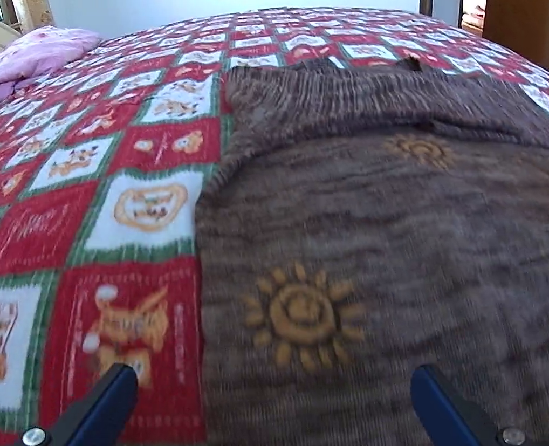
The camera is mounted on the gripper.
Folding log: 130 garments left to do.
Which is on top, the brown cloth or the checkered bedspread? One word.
Cloth

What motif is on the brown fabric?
Yellowish suns with rays

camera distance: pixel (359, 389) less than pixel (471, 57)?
Yes

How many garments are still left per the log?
There are 130 garments left to do.

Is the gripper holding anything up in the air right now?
No, nothing held up

